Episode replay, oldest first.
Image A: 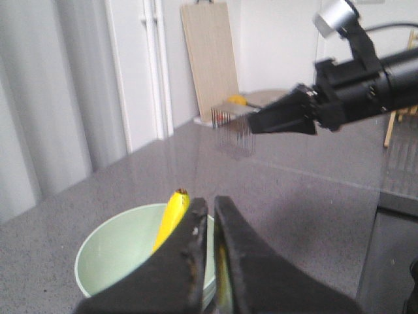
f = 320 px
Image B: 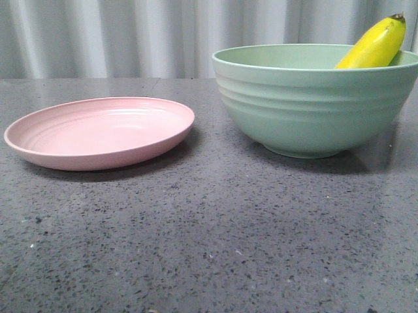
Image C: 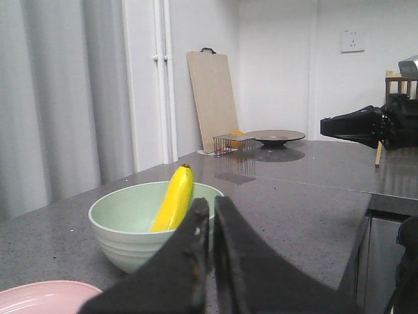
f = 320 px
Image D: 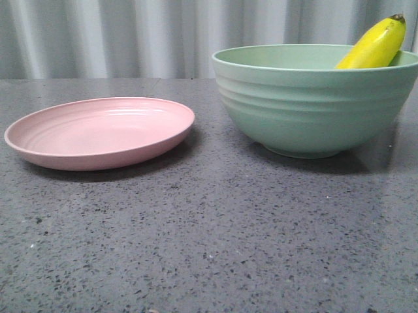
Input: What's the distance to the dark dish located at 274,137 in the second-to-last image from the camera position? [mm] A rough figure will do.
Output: The camera depth at the dark dish located at 274,137 in the second-to-last image is 1330 millimetres.
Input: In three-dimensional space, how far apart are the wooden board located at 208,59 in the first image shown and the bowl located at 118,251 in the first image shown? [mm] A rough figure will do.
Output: distance from the wooden board located at 208,59 in the first image shown to the bowl located at 118,251 in the first image shown is roughly 749 millimetres
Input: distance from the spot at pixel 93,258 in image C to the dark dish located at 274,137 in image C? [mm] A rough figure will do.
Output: The estimated distance from the dark dish located at 274,137 in image C to the spot at pixel 93,258 in image C is 956 millimetres.
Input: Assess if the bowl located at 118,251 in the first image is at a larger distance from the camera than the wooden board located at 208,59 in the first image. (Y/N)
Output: N
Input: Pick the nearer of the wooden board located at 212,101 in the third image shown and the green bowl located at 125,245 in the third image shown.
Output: Checking the wooden board located at 212,101 in the third image shown against the green bowl located at 125,245 in the third image shown, the one with less depth is the green bowl.
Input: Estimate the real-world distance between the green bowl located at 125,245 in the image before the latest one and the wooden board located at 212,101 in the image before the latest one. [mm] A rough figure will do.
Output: Going straight from the green bowl located at 125,245 in the image before the latest one to the wooden board located at 212,101 in the image before the latest one covers 905 millimetres.
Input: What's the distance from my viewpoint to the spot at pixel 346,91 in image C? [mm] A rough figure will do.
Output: From where the picture was taken, the spot at pixel 346,91 in image C is about 1293 millimetres away.
